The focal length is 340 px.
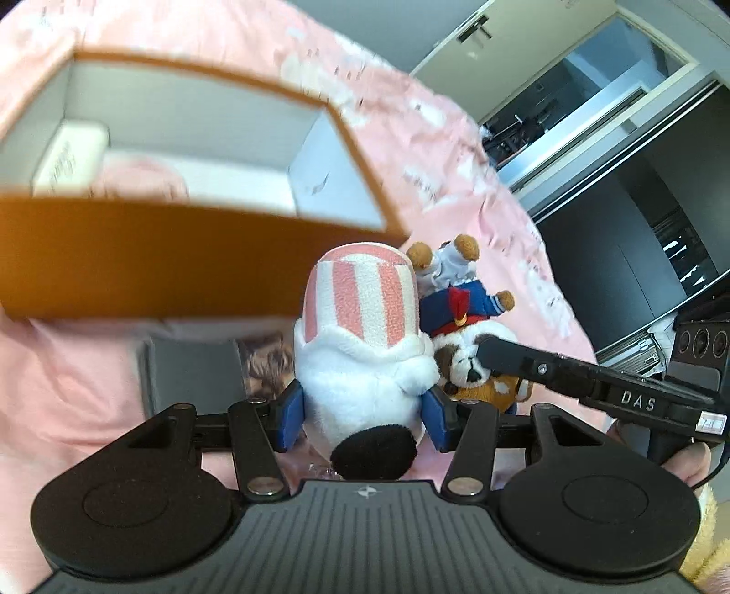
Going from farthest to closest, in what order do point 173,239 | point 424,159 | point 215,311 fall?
point 424,159 → point 215,311 → point 173,239

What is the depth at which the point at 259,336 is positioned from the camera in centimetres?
27.8

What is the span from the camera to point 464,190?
75.2 cm

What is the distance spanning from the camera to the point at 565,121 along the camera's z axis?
8.939ft

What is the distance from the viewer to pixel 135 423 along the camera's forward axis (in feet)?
0.57

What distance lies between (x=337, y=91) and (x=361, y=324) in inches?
24.37

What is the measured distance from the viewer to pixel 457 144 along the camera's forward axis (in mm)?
901

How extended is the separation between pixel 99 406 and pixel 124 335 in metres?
0.06

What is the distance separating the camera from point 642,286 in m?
1.38

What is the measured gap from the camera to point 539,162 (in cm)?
293.3

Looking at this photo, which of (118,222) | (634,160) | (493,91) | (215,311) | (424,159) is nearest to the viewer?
(118,222)

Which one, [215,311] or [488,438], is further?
[215,311]

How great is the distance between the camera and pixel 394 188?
471mm

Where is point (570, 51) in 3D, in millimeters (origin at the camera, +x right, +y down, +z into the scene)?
(1531, -1894, 1665)

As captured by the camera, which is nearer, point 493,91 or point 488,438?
point 488,438

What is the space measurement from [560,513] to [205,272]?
0.670 ft

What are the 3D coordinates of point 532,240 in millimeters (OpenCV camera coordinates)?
(451, -173, 834)

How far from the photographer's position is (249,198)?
1.152 ft

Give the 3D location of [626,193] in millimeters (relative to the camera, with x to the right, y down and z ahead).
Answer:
(1529, -654, 1483)

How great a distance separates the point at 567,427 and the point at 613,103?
12.517ft

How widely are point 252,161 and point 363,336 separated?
0.33 metres

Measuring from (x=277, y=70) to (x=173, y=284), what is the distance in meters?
0.45
